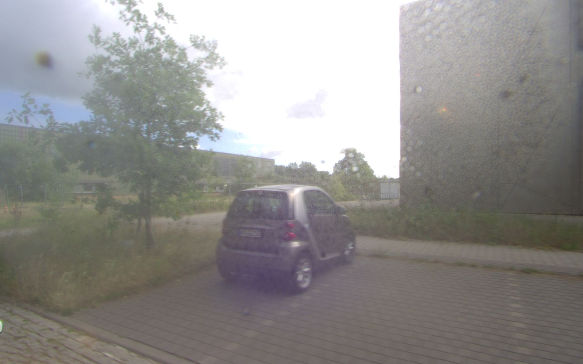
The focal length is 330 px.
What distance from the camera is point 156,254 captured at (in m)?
6.54

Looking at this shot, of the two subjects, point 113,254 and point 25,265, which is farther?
point 113,254

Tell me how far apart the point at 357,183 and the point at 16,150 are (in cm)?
5684

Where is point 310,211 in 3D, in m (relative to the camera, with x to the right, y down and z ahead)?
(0.30, 0.45, 5.20)

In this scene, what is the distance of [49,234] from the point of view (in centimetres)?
886

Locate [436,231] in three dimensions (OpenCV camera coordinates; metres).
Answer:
(3.87, 1.29, 8.77)

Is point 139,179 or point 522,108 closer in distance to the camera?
point 139,179

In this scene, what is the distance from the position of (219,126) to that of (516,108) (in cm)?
1309

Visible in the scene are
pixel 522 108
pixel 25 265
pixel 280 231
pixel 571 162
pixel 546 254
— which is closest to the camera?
pixel 280 231

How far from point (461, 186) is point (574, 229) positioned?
7498 millimetres

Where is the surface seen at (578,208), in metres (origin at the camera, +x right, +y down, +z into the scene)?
(11.30, 1.03, 12.88)

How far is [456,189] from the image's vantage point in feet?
49.9

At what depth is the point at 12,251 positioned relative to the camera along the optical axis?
21.0ft

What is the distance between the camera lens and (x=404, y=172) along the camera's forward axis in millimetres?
16463

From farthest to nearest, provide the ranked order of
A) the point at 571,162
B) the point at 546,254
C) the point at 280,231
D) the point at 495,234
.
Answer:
the point at 571,162 > the point at 495,234 > the point at 546,254 > the point at 280,231

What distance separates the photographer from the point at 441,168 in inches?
612

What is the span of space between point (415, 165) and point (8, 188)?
40.7m

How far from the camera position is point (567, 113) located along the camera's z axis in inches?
518

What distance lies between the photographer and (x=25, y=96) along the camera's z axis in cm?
599

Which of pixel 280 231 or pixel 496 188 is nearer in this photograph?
pixel 280 231

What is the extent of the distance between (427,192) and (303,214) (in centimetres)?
1247

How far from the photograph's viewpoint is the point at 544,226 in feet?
26.4

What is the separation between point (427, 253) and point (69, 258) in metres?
7.33
